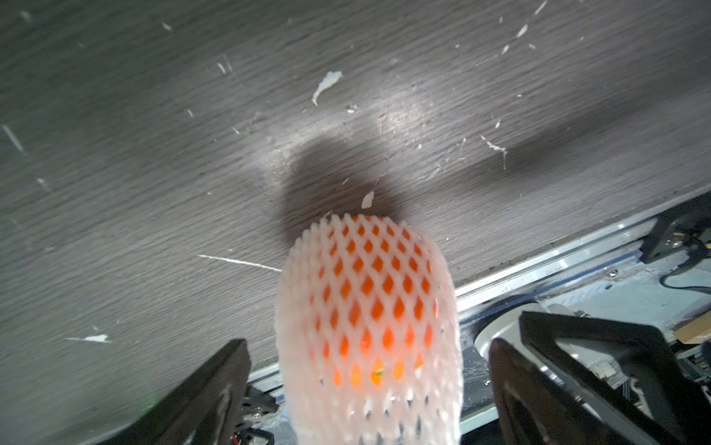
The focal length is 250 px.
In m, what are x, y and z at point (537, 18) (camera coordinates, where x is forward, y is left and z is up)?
(0.103, -0.073, 0.077)

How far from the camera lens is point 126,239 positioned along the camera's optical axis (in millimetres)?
120

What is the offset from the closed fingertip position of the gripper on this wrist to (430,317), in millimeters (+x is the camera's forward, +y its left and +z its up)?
(2, -27, 12)

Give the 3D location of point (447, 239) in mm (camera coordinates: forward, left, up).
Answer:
(176, -61, -16)

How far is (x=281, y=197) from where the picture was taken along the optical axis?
0.12 metres

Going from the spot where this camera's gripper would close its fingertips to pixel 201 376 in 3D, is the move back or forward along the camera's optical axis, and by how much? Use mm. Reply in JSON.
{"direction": "back", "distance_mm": 22}

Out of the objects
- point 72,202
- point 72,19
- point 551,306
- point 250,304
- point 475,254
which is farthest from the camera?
point 551,306

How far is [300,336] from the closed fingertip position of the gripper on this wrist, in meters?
0.03

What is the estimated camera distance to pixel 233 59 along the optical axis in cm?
8.8

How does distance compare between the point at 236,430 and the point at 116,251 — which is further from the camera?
the point at 236,430

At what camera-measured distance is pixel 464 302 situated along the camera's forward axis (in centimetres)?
23.6

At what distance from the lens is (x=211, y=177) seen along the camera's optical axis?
11.1 cm

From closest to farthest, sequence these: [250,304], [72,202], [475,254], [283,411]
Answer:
[72,202]
[250,304]
[475,254]
[283,411]

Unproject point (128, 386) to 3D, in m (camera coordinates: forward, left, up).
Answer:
(0.194, 0.183, -0.126)

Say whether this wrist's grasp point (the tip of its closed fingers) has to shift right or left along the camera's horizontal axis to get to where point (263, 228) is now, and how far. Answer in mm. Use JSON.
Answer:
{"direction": "left", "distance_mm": 54}

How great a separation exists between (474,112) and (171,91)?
129 mm

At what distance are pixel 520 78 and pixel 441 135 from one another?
42 mm

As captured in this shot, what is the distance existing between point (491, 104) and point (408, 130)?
1.70 inches

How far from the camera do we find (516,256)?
21.2 cm

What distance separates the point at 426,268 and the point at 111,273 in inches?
6.32

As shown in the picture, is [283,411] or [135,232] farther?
[283,411]

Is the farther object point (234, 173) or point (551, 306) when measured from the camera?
point (551, 306)

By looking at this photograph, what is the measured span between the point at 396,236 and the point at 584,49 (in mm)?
121

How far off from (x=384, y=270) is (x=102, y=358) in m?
0.21

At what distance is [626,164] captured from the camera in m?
0.17

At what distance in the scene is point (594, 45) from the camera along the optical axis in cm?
11.6

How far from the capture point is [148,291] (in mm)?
142
